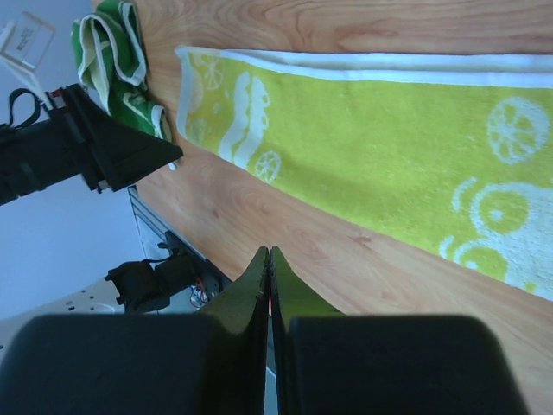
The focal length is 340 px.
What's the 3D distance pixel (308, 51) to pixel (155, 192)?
20.0 in.
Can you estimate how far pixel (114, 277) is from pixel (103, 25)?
14.7 in.
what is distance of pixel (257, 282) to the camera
3.8 in.
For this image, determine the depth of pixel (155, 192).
26.9 in.
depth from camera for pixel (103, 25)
17.5 in.
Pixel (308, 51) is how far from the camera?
10.3 in.
